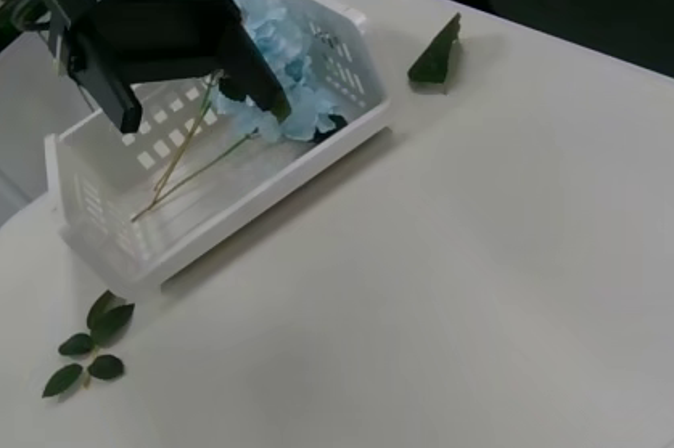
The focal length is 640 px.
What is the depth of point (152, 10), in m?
0.377
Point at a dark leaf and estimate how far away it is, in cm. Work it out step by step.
Pixel: (65, 378)
Opposite edges: (43, 396), (81, 365)
Size in pixels = sqrt((81 - 43)^2 + (396 - 365)^2) = 49 px
Real size: about 4.7 cm
Depth = focal length * real size / size in pixels = 640 * 4.7 / 49 = 61.4 cm
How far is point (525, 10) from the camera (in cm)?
216.9
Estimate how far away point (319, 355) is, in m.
0.518
